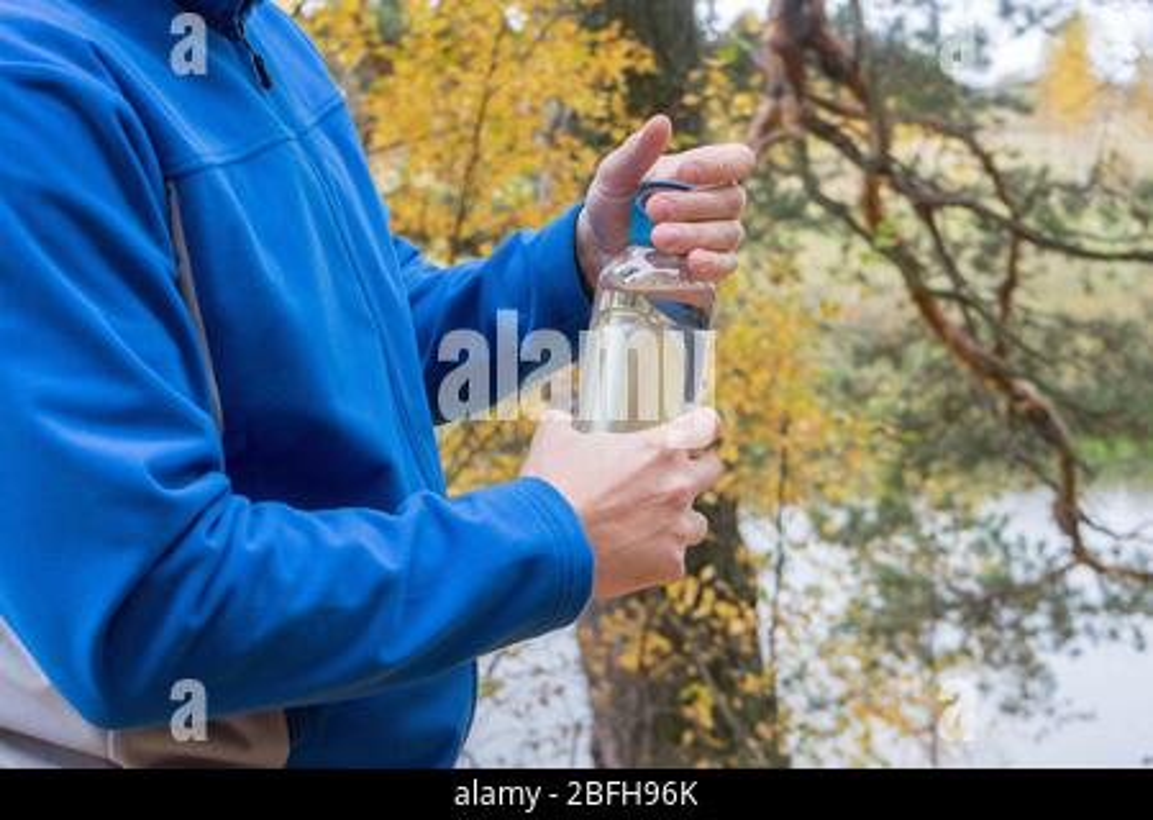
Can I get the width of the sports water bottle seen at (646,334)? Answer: About 8 cm, judging by the image.
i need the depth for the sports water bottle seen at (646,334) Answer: That's 142 cm.
